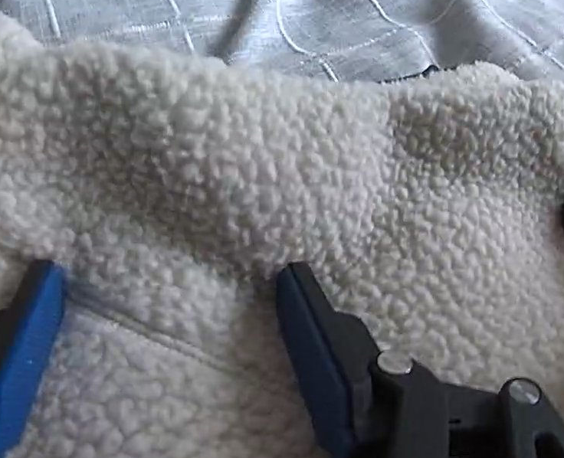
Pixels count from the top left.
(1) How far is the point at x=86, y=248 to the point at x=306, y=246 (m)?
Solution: 0.057 m
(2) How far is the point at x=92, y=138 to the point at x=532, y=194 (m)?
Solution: 0.141 m
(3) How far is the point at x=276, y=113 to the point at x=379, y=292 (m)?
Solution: 0.056 m
